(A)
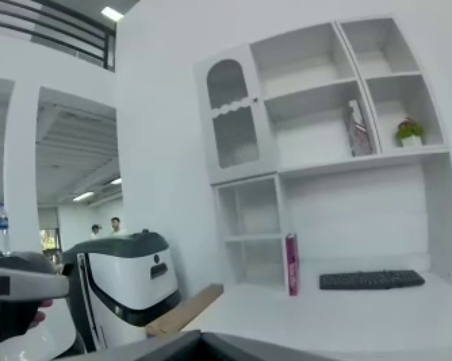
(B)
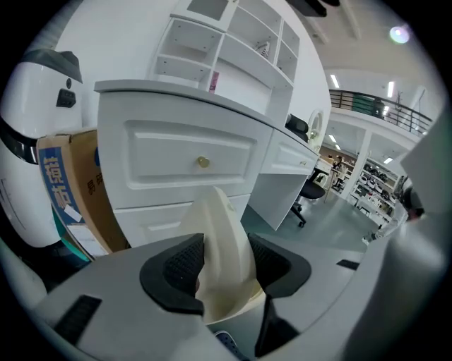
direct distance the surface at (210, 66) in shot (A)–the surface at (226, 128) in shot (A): 37 cm
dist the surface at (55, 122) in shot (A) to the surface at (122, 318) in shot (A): 271 cm
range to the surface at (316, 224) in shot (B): 118 cm
